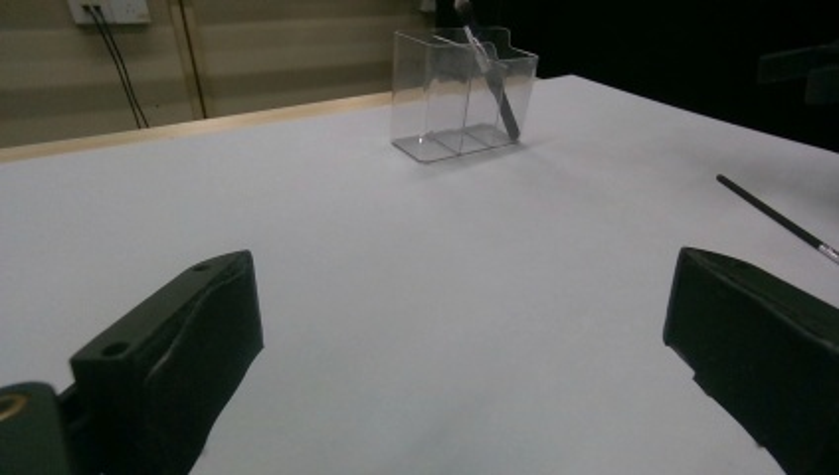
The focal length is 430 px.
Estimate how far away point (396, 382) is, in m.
0.196
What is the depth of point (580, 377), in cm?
20.7
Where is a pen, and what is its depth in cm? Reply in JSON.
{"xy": [491, 80], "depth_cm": 37.5}
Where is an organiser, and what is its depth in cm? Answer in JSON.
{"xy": [460, 94], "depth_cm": 36.5}
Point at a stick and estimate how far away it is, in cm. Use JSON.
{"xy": [776, 218], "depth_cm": 35.1}
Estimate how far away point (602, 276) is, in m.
0.272
